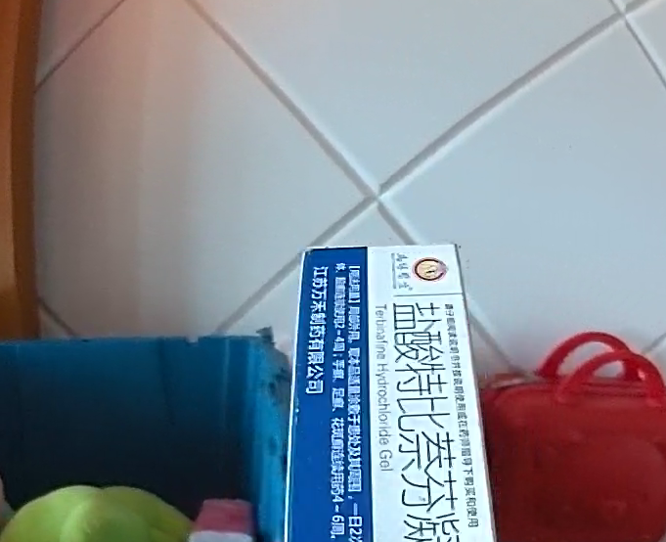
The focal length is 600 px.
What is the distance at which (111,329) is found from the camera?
2.558ft

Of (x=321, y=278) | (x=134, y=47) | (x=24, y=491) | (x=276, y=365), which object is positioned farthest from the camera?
(x=134, y=47)

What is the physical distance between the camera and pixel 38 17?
0.629m

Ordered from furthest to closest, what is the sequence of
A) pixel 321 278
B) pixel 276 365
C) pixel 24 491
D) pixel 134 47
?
pixel 134 47
pixel 24 491
pixel 276 365
pixel 321 278

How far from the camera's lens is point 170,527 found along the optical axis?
0.476 meters

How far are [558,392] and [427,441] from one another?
24.53 inches

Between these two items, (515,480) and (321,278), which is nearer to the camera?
(321,278)

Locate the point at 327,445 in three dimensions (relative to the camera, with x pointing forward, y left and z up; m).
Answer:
(0.115, 0.001, -0.034)

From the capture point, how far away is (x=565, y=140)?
2.432ft

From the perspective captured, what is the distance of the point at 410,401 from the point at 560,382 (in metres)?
0.636

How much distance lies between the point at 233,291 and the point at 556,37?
0.536 m

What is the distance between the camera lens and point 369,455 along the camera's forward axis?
113mm

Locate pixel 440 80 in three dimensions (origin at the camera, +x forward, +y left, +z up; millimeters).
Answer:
(724, -127, 243)

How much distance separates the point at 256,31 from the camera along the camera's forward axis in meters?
0.705

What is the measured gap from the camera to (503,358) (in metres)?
0.805

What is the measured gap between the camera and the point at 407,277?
0.482ft

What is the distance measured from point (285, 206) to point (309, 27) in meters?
0.229

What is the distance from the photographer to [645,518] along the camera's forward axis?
67.3cm

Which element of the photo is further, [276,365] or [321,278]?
[276,365]

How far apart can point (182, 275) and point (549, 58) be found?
0.548m

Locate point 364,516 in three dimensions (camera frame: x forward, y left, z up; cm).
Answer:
(10.4, -0.5, -4.5)

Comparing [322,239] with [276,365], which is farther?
[322,239]

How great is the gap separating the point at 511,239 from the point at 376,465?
70.0cm
